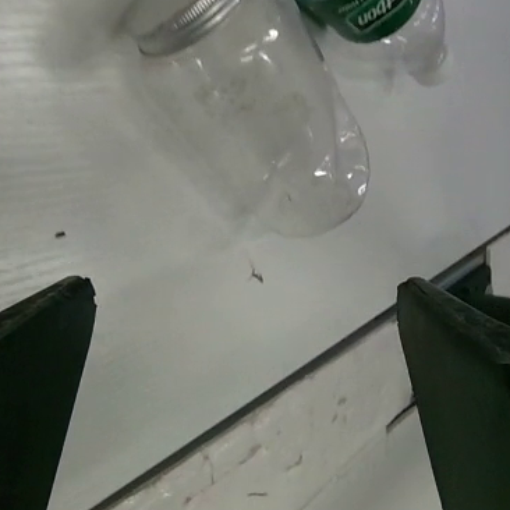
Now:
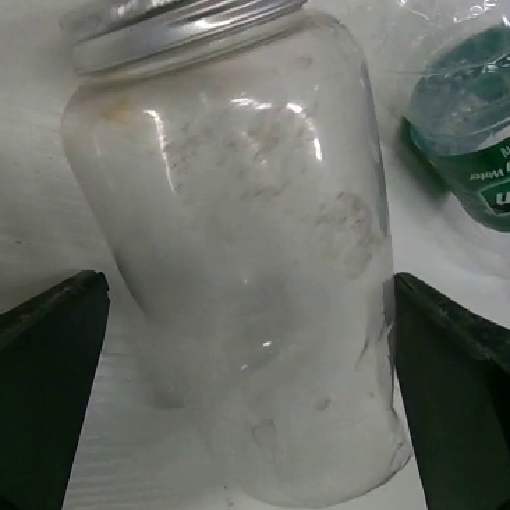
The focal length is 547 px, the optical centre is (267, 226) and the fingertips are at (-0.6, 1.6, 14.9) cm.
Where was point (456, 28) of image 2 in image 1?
out of view
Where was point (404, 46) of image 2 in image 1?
out of view
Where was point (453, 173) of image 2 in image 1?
[326, 11]
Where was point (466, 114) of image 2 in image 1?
out of view
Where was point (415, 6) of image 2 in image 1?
out of view
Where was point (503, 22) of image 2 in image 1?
out of view
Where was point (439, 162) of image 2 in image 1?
[315, 6]
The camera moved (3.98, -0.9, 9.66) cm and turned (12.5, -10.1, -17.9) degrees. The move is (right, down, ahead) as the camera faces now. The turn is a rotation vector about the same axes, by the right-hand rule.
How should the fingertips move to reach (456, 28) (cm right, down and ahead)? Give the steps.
Match in image 1: out of view, so can't triangulate
Estimated depth ≈ 18.0 cm
Right of the camera = (x - centre x) * depth / focal length = (456 - 267) * 18.0 / 547 = 6.2 cm
Down from the camera = (y - centre y) * depth / focal length = (28 - 226) * 18.0 / 547 = -6.5 cm
From the fingertips = (right, down, depth) - fingertips = (6.2, -6.5, 18.0) - (-0.6, 1.6, 14.9) = (6.8, -8.1, 3.1) cm
Is that point where the fingertips would close? no
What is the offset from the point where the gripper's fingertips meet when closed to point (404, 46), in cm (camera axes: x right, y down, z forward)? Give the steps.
Match in image 1: out of view, so can't triangulate
Estimated depth ≈ 19.9 cm
Right of the camera = (x - centre x) * depth / focal length = (404 - 267) * 19.9 / 547 = 5.0 cm
Down from the camera = (y - centre y) * depth / focal length = (46 - 226) * 19.9 / 547 = -6.5 cm
From the fingertips = (right, down, depth) - fingertips = (5.0, -6.5, 19.9) - (-0.6, 1.6, 14.9) = (5.6, -8.1, 5.0) cm
Is that point where the fingertips would close? no
